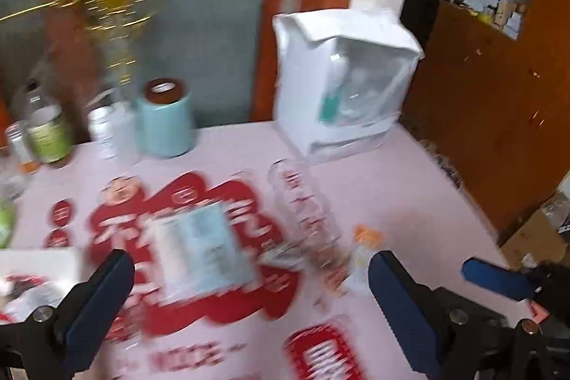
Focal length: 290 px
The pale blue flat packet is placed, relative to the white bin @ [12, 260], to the right in this shot.
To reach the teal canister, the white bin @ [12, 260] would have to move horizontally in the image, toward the right.
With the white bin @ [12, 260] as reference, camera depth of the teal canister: farther.
